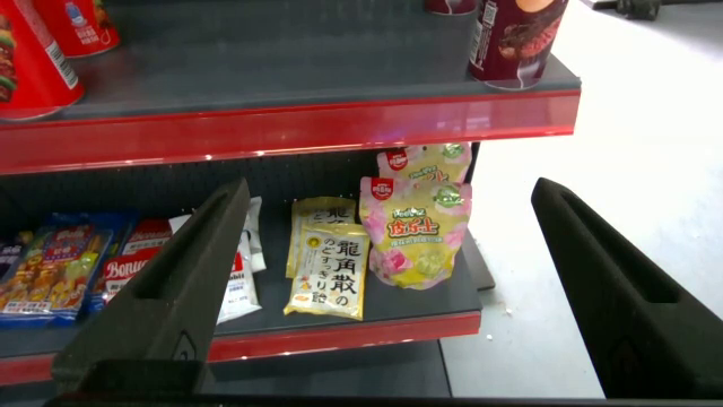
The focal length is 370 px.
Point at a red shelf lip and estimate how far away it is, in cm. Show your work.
Position in the image: (176, 137)
Edges: (288, 107), (291, 153)
Apparent span = sqrt((291 - 288)^2 + (153 - 107)^2) = 46 px
True span: about 3.8 cm
Depth = focal length * true span / apparent span = 370 * 3.8 / 46 = 30.6 cm
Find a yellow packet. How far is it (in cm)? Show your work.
Position in the image: (328, 287)
Edges: (298, 267), (365, 273)
Apparent span = sqrt((365 - 298)^2 + (273 - 267)^2) = 67 px
True span: about 12.4 cm
Depth = focal length * true span / apparent span = 370 * 12.4 / 67 = 68.5 cm
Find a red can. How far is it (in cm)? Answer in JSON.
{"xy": [41, 88], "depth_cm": 29.0}
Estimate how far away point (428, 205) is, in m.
0.588
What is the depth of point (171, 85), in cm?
33.9
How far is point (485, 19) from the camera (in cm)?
30.0
